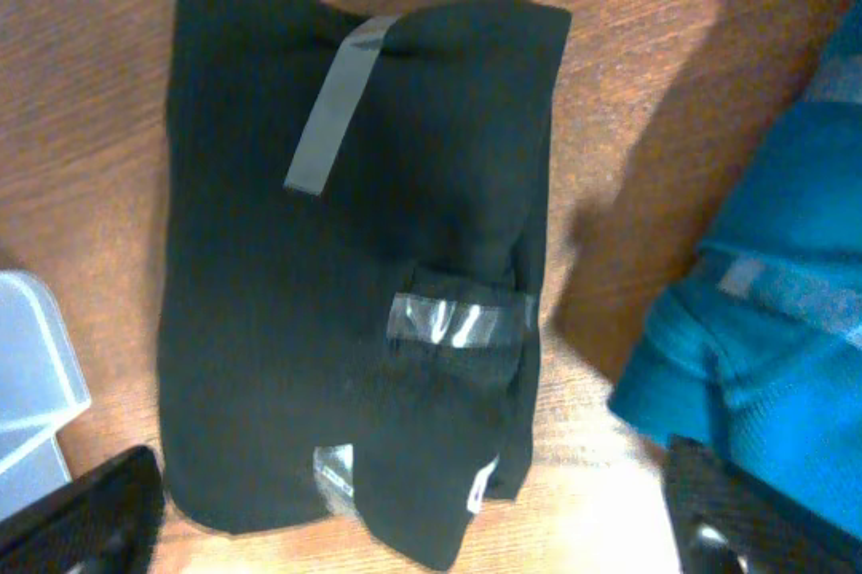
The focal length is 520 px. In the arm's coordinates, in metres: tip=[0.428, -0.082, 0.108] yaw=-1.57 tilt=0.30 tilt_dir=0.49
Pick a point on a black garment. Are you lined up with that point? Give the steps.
Black garment: at (288, 377)
Spot straight below the gripper: (424, 362)
Offset right in the image ~ -0.045 m
Offset up in the image ~ -0.008 m
Image right, in the arm's axes = (cos(yaw), sin(yaw)) = (cos(-1.57), sin(-1.57)) = (0.001, -1.000)
Image up, in the arm's axes = (-sin(yaw), cos(yaw)) = (1.000, 0.001)
Move = offset right * image right + offset up * image up = -0.045 * (0.001, -1.000) + (-0.008) * (1.000, 0.001) = (-0.008, 0.045) m
New position = tip + move = (0.428, -0.082) + (-0.008, 0.045) = (0.420, -0.037) m
Distance to move = sqrt((-0.008)**2 + 0.045**2) = 0.046 m
Lined up (within 0.02 m)? 0.046 >= 0.02, so no
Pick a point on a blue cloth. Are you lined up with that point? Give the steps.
Blue cloth: at (741, 381)
Spot straight below the gripper: (424, 362)
Offset right in the image ~ 0.092 m
Offset up in the image ~ -0.001 m
Image right, in the arm's axes = (cos(yaw), sin(yaw)) = (cos(-1.57), sin(-1.57)) = (0.001, -1.000)
Image up, in the arm's axes = (-sin(yaw), cos(yaw)) = (1.000, 0.001)
Move = offset right * image right + offset up * image up = 0.092 * (0.001, -1.000) + (-0.001) * (1.000, 0.001) = (-0.001, -0.092) m
New position = tip + move = (0.428, -0.082) + (-0.001, -0.092) = (0.427, -0.174) m
Distance to move = sqrt((-0.001)**2 + (-0.092)**2) = 0.092 m
Lined up (within 0.02 m)? 0.092 >= 0.02, so no
